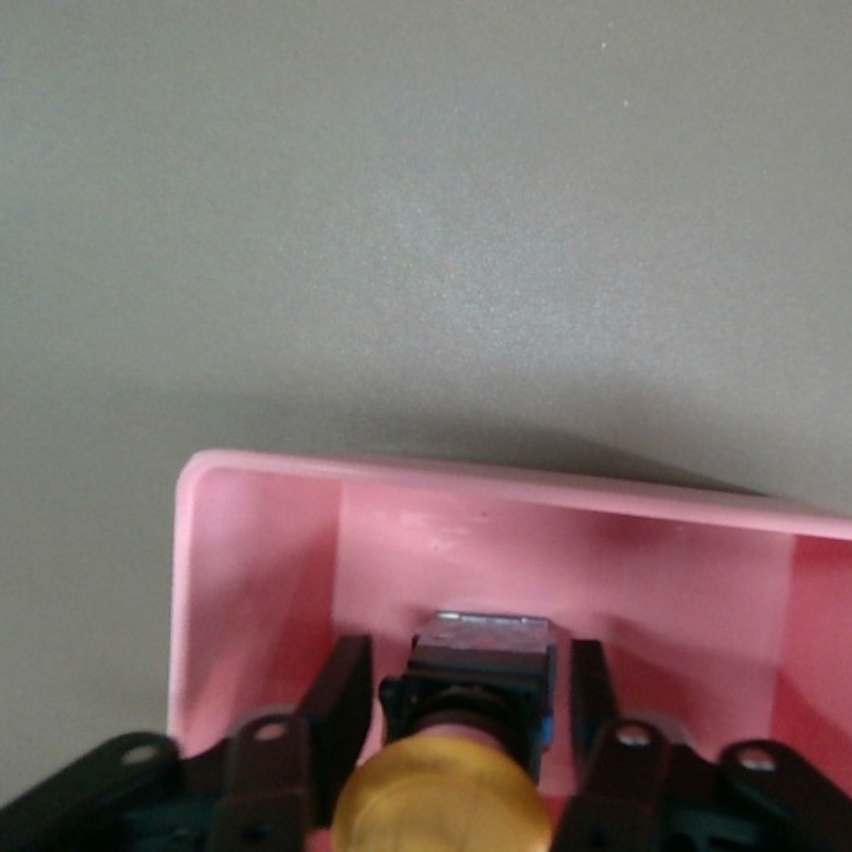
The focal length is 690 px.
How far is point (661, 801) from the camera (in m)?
0.102
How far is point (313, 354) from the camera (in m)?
0.194
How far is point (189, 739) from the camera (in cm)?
13.0
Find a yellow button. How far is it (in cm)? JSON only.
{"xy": [430, 794], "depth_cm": 11.4}
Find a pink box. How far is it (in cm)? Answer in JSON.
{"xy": [753, 616], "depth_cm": 19.0}
